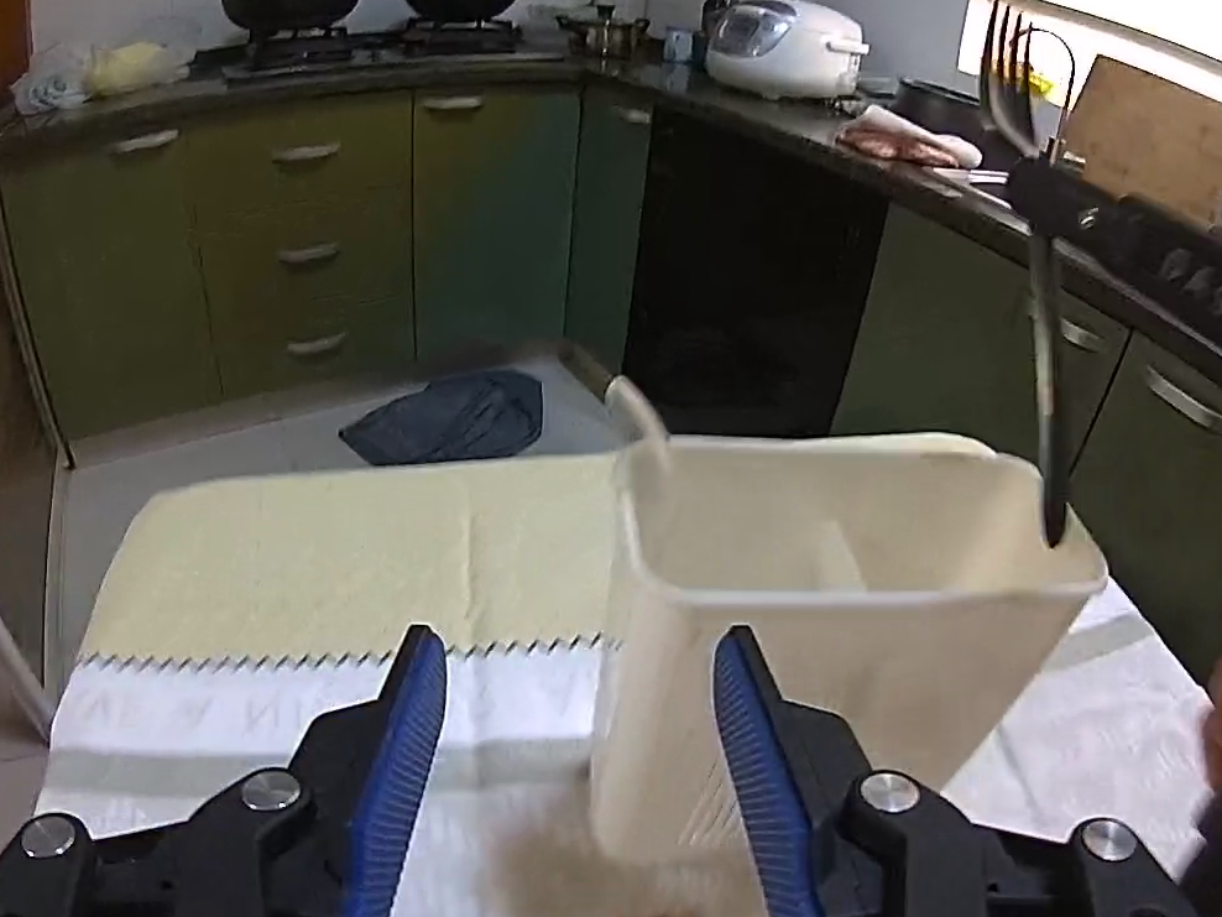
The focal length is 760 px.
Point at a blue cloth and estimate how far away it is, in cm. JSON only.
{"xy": [463, 417], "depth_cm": 178.8}
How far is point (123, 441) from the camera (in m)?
1.547
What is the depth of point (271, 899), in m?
0.064
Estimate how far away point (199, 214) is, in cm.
134.4
